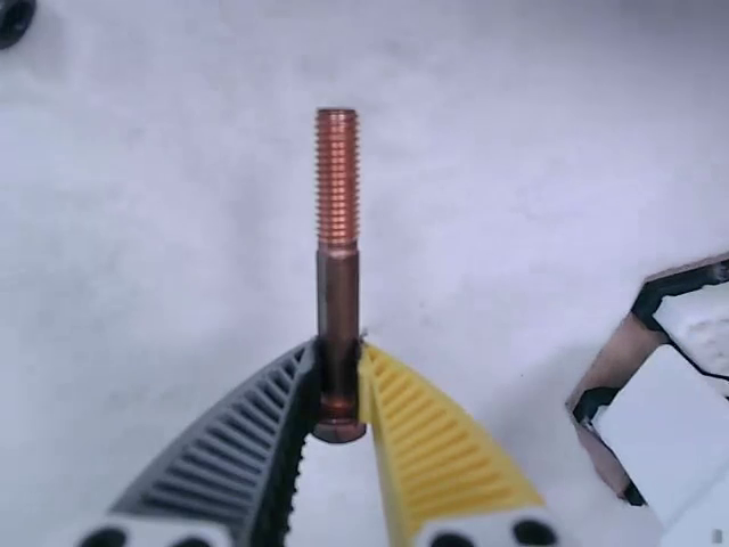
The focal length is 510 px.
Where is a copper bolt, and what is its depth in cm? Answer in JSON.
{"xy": [337, 250], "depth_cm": 11.5}
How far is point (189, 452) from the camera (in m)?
0.090
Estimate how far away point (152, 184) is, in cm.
17.3
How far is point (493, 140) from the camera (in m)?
0.173
